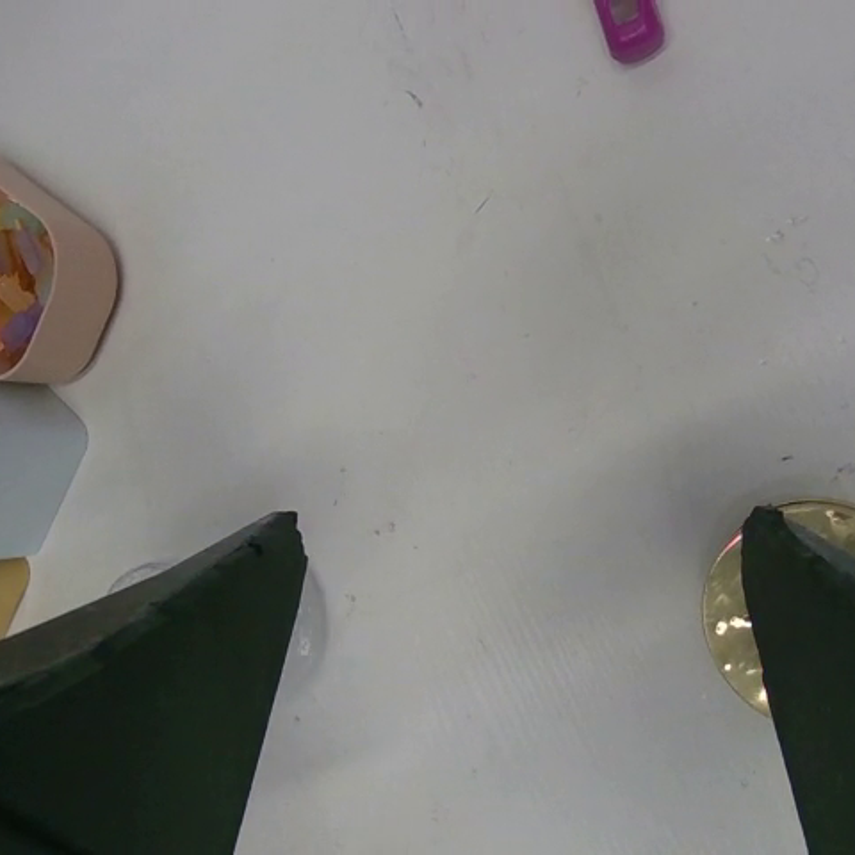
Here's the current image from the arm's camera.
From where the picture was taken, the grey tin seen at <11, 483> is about 43.5cm away.
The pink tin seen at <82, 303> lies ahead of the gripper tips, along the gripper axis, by 25.0cm.
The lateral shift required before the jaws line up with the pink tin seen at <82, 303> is 25.0cm to the left.
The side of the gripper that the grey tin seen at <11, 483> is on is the left.
